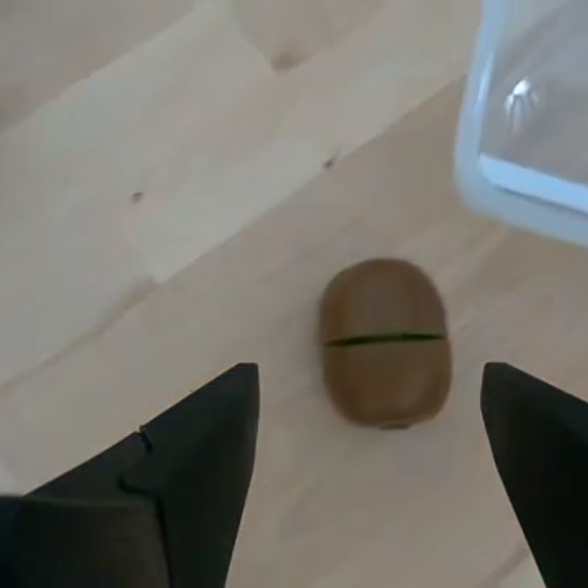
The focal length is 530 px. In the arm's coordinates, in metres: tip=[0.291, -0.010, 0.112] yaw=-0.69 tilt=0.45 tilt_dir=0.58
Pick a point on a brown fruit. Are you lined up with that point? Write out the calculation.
Brown fruit: at (387, 342)
Where the gripper would land: (320, 368)
Error right in the image ≈ 0.022 m
Error up in the image ≈ 0.010 m
Image right, in the arm's axes = (cos(yaw), sin(yaw)) = (cos(-0.69), sin(-0.69)) = (0.771, -0.637)
Image up, in the arm's axes = (-sin(yaw), cos(yaw)) = (0.637, 0.771)
Move = error right × image right + error up × image up = 0.022 × (0.771, -0.637) + 0.010 × (0.637, 0.771) = (0.023, -0.006) m
Goal = tip + move = (0.291, -0.010) + (0.023, -0.006) = (0.314, -0.016) m
Length of the move = √(0.023² + (-0.006)²) = 0.024 m
Lined up (within 0.02 m)? 0.024 ≥ 0.02, so no
